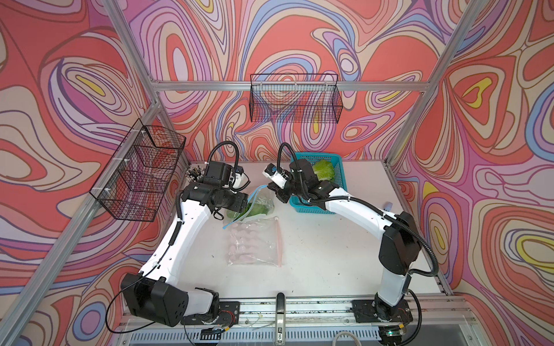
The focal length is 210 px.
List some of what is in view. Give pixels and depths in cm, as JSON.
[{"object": "black silver centre bracket", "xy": [280, 297], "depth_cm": 73.2}]
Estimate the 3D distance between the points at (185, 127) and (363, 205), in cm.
93.3
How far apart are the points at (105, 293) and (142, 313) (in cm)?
39.4
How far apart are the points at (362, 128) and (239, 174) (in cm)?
74.5
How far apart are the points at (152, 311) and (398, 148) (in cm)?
126.8
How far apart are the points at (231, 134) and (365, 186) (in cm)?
76.1
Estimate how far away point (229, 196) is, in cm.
64.3
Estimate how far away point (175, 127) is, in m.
1.065
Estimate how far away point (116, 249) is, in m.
0.732
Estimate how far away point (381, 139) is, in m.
1.158
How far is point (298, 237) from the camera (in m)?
0.934
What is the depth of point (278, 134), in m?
1.139
